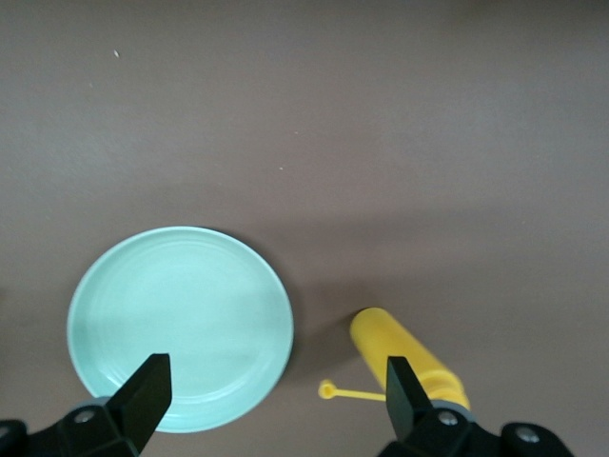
Is the mint-green plate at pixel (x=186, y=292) leftward or rightward of the gripper? Tell me briefly.
My answer: left.
The mint-green plate — depth? No need to be exact. Answer in a sentence.
The mint-green plate sits about 35 cm away.
